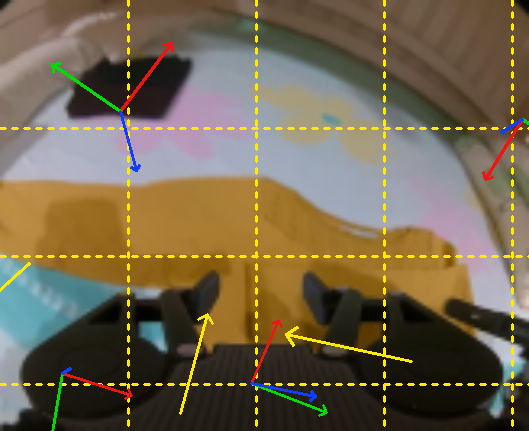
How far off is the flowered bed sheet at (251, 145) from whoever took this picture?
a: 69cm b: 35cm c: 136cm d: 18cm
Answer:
b: 35cm
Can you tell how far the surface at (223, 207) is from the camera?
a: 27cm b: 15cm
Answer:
a: 27cm
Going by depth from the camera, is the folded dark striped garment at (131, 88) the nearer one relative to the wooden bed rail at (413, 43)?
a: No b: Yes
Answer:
b: Yes
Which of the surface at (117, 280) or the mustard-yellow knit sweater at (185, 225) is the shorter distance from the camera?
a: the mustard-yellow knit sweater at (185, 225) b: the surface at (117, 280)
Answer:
b: the surface at (117, 280)
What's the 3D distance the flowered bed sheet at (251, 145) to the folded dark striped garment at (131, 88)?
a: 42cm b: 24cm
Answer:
b: 24cm
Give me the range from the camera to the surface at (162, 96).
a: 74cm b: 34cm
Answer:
b: 34cm
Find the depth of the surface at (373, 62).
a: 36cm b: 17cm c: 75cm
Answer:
c: 75cm
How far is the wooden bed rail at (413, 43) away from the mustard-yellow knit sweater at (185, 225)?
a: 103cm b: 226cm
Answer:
a: 103cm
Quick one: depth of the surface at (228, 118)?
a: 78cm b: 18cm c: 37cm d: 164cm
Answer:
c: 37cm
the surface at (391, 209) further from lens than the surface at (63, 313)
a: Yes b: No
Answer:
a: Yes
